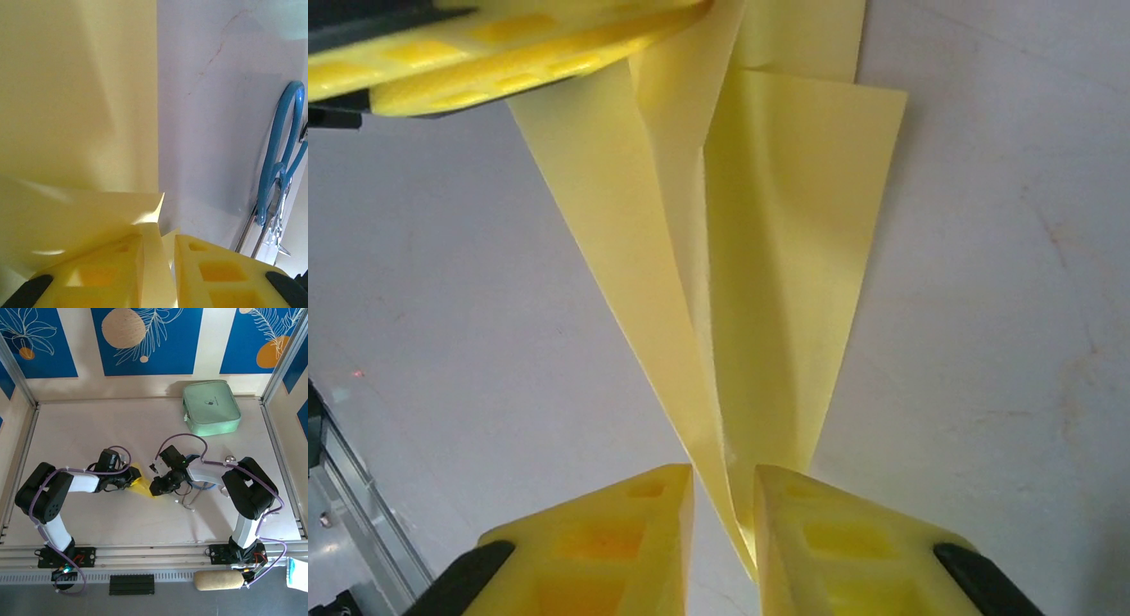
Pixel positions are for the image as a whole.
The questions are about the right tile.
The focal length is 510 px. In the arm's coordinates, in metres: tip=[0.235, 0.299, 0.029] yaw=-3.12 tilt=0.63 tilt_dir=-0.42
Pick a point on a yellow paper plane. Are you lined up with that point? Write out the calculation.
Yellow paper plane: at (758, 257)
Spot straight below the gripper: (764, 453)
Gap right in the picture ≈ -0.001 m
Gap up in the picture ≈ 0.042 m
Picture right, in the arm's axes = (cos(yaw), sin(yaw)) = (cos(-3.12), sin(-3.12)) = (-1.000, -0.022)
Picture up, in the arm's axes = (-sin(yaw), cos(yaw)) = (0.022, -1.000)
Move = gap right × picture right + gap up × picture up = -0.001 × (-1.000, -0.022) + 0.042 × (0.022, -1.000) = (0.002, -0.042) m
Goal = tip + move = (0.235, 0.299) + (0.002, -0.042) = (0.237, 0.257) m
Distance to move = √(0.002² + (-0.042)²) = 0.042 m
Lined up (within 0.02 m)? 0.042 ≥ 0.02, so no
